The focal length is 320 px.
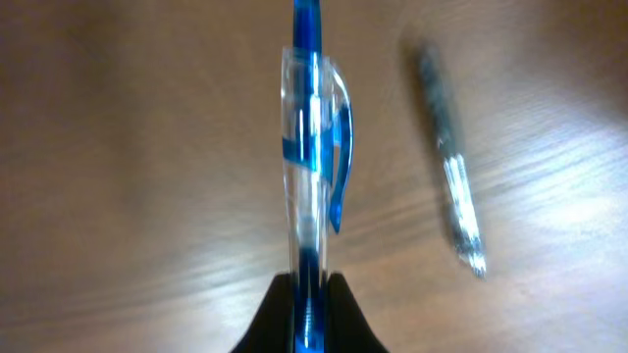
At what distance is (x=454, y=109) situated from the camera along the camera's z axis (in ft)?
0.501

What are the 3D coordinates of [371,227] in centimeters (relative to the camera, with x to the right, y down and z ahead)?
(3.2, 2.9, 18.2)

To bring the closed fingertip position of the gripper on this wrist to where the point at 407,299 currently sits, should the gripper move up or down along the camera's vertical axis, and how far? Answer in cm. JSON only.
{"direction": "down", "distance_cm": 4.6}

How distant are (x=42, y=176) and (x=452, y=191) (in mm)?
218

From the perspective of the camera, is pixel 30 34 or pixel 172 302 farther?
pixel 172 302

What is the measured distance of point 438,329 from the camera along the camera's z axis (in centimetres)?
22.0

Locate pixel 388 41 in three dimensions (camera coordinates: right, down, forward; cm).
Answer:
(3.2, -6.0, 13.9)

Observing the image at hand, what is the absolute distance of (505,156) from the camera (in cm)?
16.4

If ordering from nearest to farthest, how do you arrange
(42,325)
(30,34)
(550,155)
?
(30,34) → (550,155) → (42,325)

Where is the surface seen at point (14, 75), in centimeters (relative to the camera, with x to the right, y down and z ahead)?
(-13.7, -4.7, 14.3)

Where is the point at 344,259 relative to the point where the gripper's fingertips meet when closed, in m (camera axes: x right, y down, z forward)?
(0.019, 0.015, 0.096)

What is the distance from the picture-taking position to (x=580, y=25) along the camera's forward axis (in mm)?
137

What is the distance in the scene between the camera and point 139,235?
0.182 meters

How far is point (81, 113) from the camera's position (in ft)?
0.496

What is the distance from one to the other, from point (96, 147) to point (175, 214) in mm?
51

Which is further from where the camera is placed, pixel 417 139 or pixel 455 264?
pixel 455 264

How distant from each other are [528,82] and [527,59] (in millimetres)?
11

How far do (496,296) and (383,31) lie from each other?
18.1 cm

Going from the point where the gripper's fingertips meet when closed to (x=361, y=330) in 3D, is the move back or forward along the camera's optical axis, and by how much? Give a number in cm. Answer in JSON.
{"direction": "back", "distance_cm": 3.4}

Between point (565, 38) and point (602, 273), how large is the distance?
15.3cm

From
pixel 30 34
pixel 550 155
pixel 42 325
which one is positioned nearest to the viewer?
pixel 30 34

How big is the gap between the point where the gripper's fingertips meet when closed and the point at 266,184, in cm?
8.3

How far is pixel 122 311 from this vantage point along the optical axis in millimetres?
208

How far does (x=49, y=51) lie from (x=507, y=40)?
20.3 cm

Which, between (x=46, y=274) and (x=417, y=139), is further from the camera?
(x=46, y=274)

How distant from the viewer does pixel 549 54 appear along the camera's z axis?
142 mm

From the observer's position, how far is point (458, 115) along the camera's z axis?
154 mm
